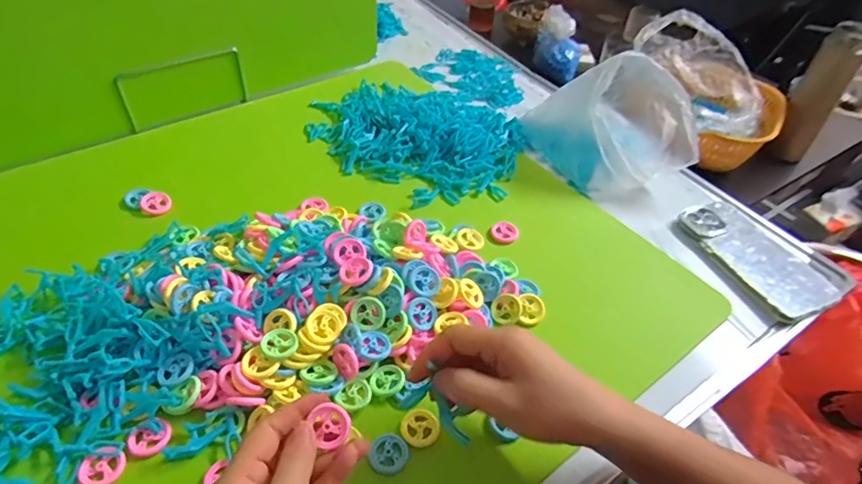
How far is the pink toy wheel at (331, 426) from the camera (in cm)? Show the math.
Edge pixels: (322, 402), (339, 446)
Physical size ≈ 3.1 cm
Apparent size = √((339 − 322)² + (446 − 402)²) = 47 px
Focal length ≈ 530 px
Distance = focal length × physical size / apparent size = 530 × 3.1 / 47 = 35.0 cm
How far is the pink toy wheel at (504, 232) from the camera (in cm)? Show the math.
Edge pixels: (489, 232), (520, 232)
Physical size ≈ 3.4 cm
Apparent size = 520 − 489 = 31 px
Distance = focal length × physical size / apparent size = 530 × 3.4 / 31 = 58.1 cm
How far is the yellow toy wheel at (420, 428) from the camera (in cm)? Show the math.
Edge pixels: (399, 428), (440, 428)
Physical size ≈ 3.3 cm
Apparent size = 440 − 399 = 41 px
Distance = focal length × physical size / apparent size = 530 × 3.3 / 41 = 42.7 cm
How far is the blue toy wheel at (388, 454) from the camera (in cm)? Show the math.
Edge pixels: (367, 456), (410, 456)
Physical size ≈ 3.3 cm
Apparent size = 410 − 367 = 43 px
Distance = focal length × physical size / apparent size = 530 × 3.3 / 43 = 40.7 cm
